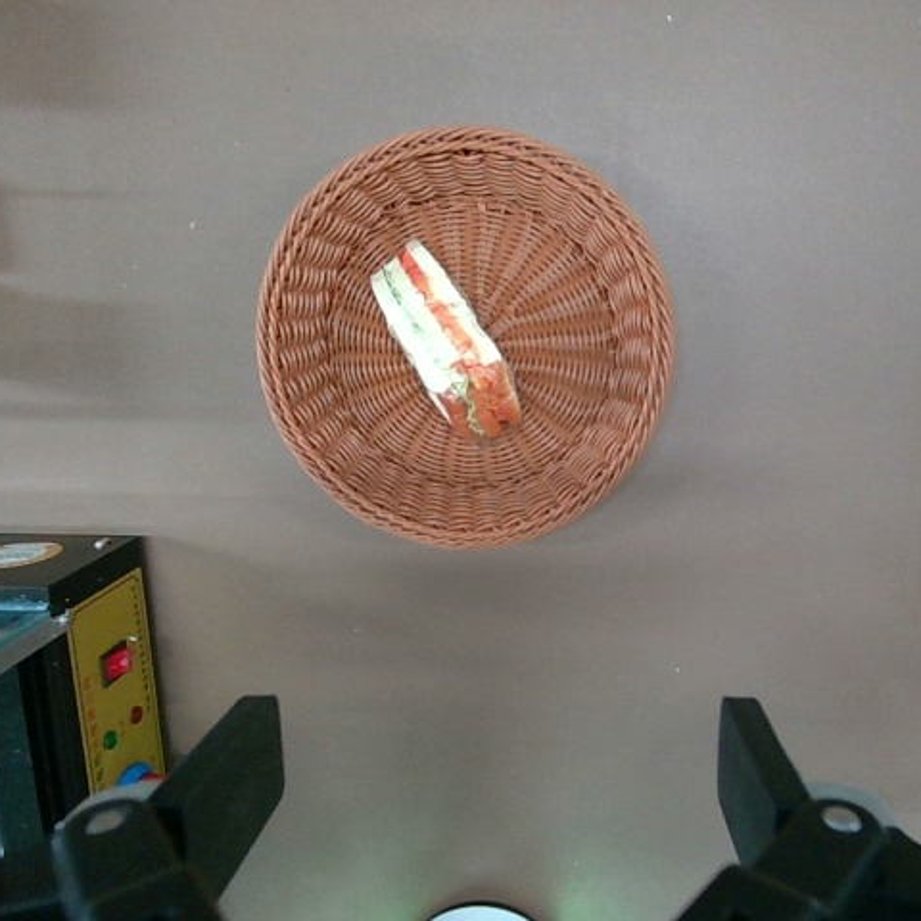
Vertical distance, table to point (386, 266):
21 millimetres
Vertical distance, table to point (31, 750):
136 millimetres
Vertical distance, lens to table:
584 millimetres
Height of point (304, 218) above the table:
55 millimetres
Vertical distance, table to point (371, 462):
23 millimetres
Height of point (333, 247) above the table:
28 millimetres
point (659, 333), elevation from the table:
50 millimetres
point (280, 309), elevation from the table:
50 millimetres
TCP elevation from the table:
436 millimetres
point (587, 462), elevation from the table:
31 millimetres
